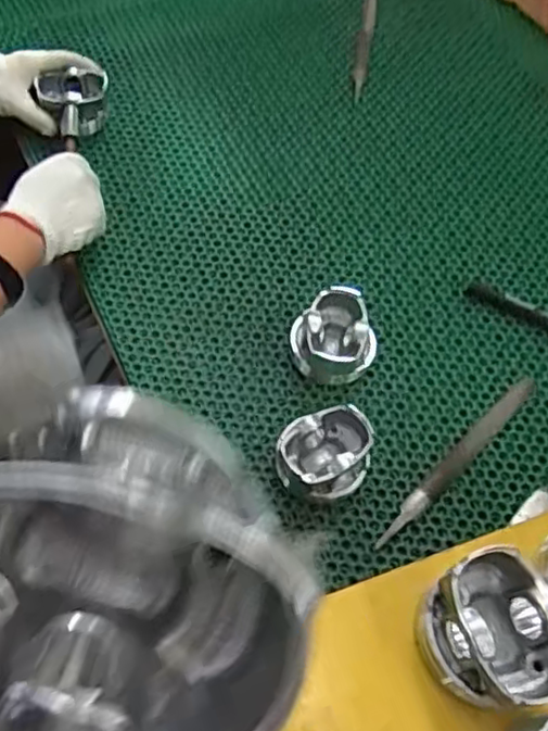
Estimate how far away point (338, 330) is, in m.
0.67
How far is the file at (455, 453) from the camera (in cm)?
66.1
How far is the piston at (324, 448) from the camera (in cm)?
63.7
